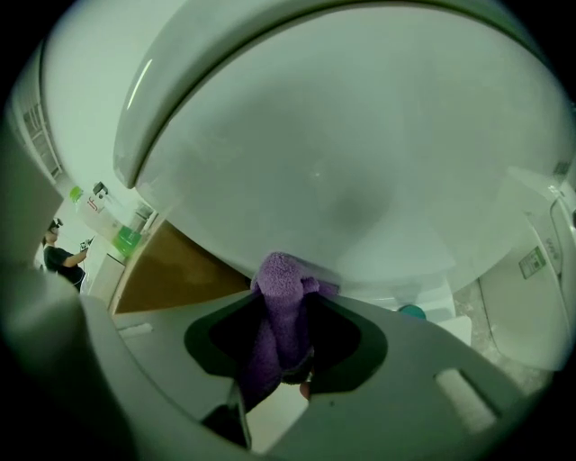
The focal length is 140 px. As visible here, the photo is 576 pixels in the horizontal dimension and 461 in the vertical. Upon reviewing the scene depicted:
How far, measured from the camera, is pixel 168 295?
0.383 ft

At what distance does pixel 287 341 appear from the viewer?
7.9 cm

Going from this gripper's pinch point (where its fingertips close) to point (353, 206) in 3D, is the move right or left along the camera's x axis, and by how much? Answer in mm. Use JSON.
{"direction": "right", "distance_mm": 34}

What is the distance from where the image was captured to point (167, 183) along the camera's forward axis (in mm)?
65

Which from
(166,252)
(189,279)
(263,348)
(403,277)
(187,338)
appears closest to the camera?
(187,338)

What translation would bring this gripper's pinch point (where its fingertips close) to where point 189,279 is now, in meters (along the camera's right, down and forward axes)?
(-0.120, 0.016, 0.040)

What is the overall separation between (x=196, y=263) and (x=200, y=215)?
0.374 ft

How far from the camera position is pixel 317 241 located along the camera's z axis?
8.1 centimetres

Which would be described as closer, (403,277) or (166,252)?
(403,277)

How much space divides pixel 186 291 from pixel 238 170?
175mm

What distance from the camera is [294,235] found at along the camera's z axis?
0.08m

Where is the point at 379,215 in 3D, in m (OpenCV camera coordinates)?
(0.040, -0.005, 0.054)

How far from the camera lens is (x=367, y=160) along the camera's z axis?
38 millimetres

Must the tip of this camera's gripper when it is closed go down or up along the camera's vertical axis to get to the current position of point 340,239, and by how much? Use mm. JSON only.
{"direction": "up", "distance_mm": 45}

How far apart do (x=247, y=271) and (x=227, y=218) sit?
0.11 meters

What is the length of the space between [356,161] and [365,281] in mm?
118

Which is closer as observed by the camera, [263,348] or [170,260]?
[263,348]

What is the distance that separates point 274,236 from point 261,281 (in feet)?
0.11

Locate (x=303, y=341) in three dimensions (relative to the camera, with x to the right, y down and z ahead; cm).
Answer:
(1.1, 8.4, 8.2)

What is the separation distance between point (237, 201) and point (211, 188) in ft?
0.05

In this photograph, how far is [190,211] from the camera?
83mm

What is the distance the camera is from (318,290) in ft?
0.32

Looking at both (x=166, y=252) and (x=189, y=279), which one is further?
(x=189, y=279)

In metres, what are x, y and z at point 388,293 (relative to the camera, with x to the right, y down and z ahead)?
(0.125, 0.085, 0.139)

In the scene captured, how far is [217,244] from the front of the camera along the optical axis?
0.12 m

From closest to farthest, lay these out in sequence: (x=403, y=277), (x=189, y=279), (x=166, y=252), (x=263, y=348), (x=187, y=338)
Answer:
1. (x=187, y=338)
2. (x=263, y=348)
3. (x=403, y=277)
4. (x=166, y=252)
5. (x=189, y=279)

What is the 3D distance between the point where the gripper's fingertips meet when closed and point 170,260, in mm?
132
